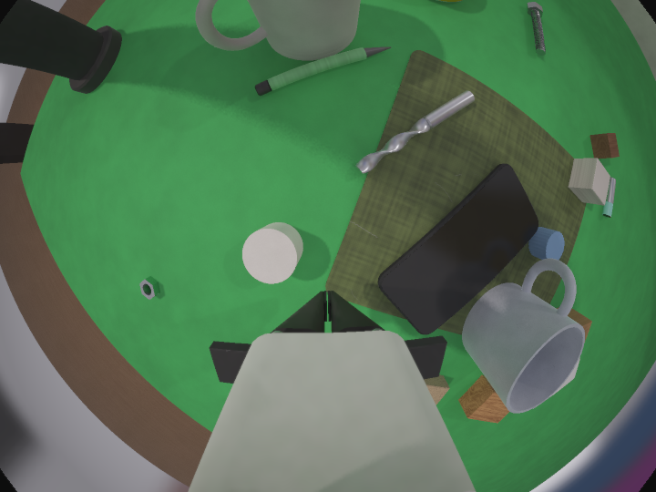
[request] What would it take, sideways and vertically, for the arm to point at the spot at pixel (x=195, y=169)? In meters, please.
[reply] 0.11 m left, 0.09 m up
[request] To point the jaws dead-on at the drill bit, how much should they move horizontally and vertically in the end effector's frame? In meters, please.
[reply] 0.07 m right, 0.11 m up
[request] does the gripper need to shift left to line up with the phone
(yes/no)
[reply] no
